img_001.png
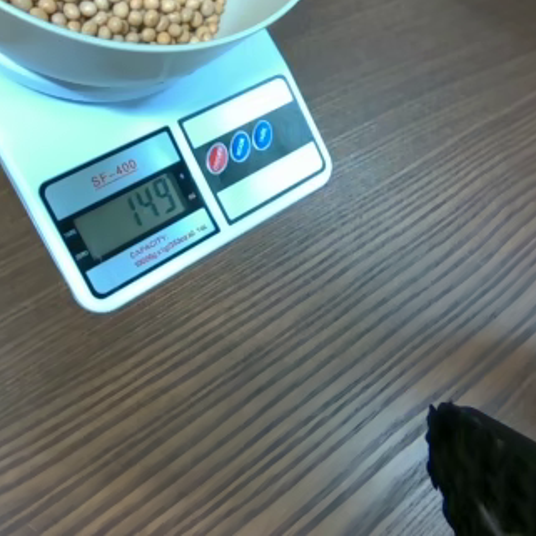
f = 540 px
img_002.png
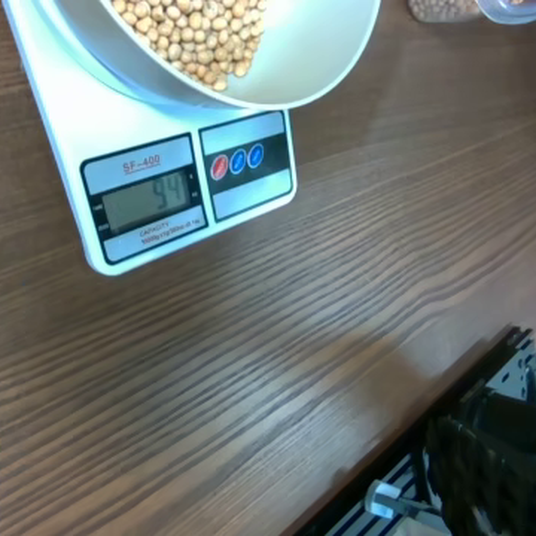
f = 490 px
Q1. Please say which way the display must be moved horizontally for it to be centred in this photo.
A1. right

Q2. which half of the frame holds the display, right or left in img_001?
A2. left

